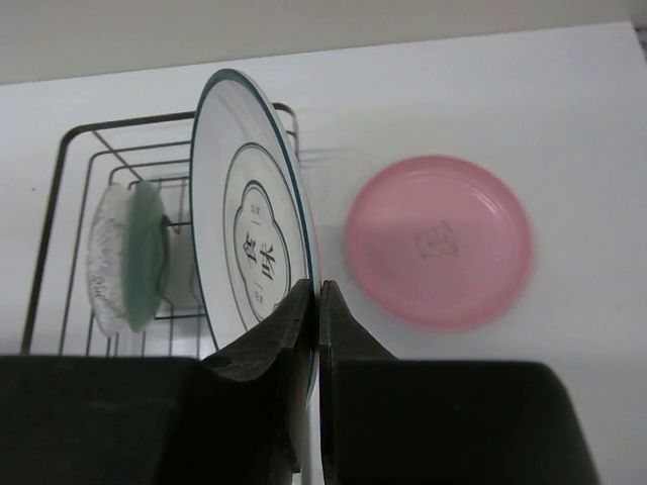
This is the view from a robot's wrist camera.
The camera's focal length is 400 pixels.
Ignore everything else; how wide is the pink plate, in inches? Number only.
7.9
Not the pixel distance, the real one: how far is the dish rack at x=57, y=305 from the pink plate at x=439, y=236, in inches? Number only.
18.1
